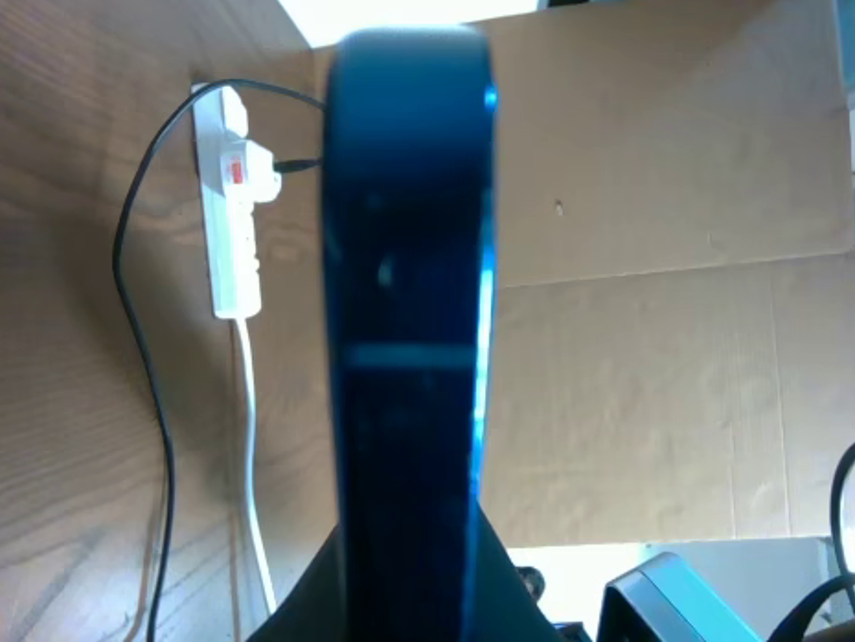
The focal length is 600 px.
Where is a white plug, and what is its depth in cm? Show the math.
Position in the image: (236, 162)
Edge pixels: (231, 88), (253, 315)
Size in the image = √((253 - 231)² + (315 - 88)²) = 228 px
Physical size ≈ 20.4 cm
Distance from the camera = focal length × physical size / size in the image = 600 × 20.4 / 228 = 53.7 cm
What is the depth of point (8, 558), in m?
0.282
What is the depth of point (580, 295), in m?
0.899
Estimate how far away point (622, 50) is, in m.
0.869
